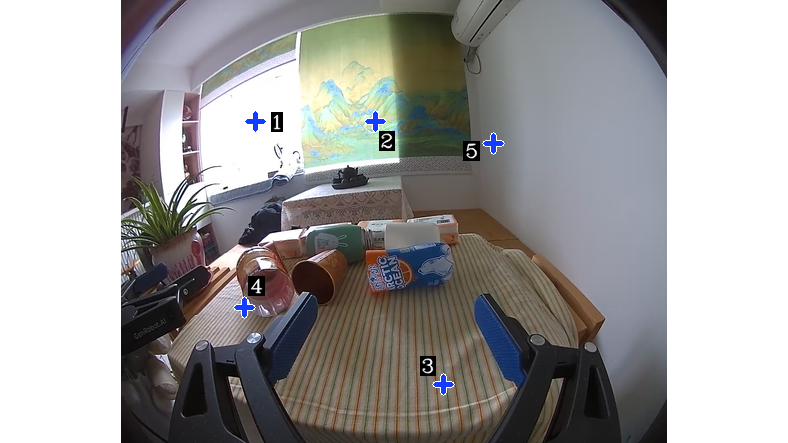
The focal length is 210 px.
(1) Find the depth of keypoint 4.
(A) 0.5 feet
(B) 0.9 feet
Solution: B
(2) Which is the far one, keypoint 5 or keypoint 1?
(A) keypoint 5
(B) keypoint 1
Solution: B
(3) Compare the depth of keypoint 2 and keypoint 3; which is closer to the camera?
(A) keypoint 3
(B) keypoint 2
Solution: A
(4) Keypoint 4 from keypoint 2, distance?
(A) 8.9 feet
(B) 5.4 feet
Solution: B
